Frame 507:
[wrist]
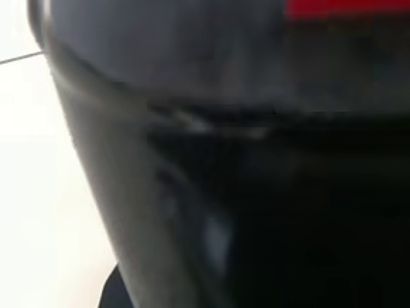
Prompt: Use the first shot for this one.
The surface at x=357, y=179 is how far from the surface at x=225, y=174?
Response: 32 millimeters.

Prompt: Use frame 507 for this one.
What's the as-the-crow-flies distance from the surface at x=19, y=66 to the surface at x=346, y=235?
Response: 178 millimeters.

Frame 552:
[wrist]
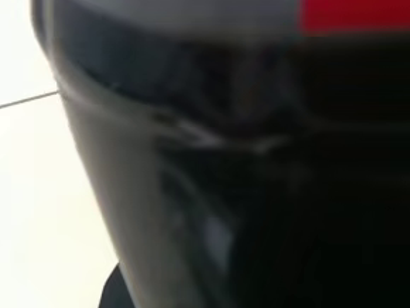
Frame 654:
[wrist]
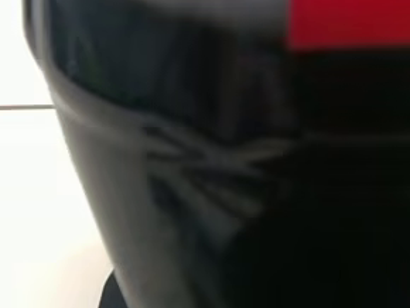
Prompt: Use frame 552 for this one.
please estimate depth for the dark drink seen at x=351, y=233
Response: 94 millimeters.

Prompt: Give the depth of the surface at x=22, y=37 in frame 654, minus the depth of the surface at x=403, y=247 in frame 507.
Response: 143 millimeters.

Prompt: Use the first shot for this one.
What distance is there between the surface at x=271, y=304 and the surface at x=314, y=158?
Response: 32 millimeters.

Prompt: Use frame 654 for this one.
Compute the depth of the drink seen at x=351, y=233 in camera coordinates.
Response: 99 millimeters.

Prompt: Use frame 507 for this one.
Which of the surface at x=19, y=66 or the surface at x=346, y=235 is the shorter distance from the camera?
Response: The surface at x=346, y=235.

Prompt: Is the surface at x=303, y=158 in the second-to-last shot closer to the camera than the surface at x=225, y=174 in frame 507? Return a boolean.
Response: True

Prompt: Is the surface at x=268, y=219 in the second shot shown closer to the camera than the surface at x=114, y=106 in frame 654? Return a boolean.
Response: True

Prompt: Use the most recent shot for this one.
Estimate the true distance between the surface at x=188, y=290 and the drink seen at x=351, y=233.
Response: 30 millimeters.

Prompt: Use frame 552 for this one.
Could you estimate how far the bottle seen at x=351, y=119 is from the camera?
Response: 105 millimeters.

